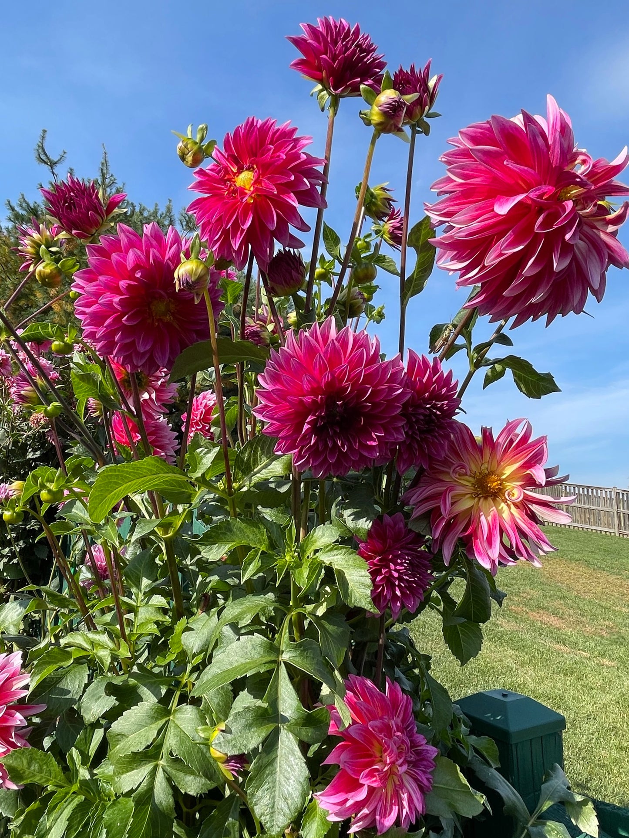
Determine whether the pink dahlia flower at (491,496) is narrower than 10 cm.
Nope.

Q: distance between the flower stem at (405,235) and the green leaf at (136,483), in cm? A rough figure will do. Use a full sentence.
The 3D distance between the flower stem at (405,235) and the green leaf at (136,483) comes to 39 cm.

